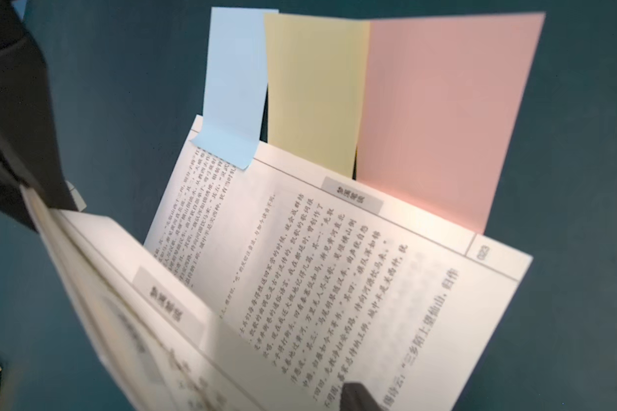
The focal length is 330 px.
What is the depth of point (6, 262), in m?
0.36
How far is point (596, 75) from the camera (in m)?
0.11
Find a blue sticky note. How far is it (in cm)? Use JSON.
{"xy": [234, 86], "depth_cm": 20.3}
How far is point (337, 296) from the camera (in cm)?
14.8
